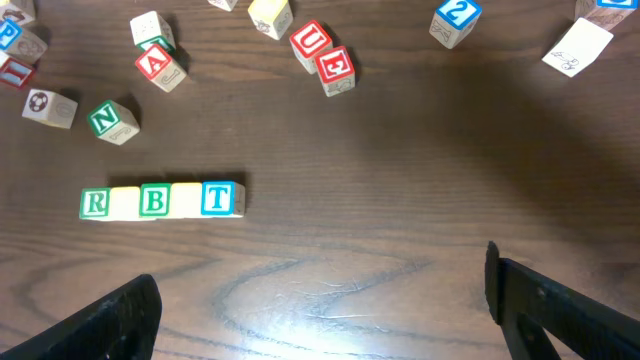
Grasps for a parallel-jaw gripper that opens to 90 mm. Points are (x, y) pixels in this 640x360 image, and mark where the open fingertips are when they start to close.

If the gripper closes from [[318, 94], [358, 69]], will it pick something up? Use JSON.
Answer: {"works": true}

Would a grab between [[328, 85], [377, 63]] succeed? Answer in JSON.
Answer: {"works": false, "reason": "finger_hits_object"}

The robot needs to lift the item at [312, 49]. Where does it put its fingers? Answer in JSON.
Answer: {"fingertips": [[302, 82], [349, 48]]}

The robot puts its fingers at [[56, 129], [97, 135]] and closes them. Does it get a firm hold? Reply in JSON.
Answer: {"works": false, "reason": "finger_hits_object"}

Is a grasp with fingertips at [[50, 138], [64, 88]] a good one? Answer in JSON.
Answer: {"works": true}

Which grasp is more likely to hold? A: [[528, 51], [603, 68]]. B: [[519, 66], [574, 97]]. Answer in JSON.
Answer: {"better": "A", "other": "misses"}

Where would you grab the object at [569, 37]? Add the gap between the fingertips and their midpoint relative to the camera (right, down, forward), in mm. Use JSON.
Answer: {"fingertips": [[541, 38], [596, 69]], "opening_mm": 53, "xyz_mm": [226, -112, 288]}

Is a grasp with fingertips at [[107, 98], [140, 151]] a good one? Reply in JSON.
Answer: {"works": true}

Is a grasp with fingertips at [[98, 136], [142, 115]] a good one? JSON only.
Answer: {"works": true}

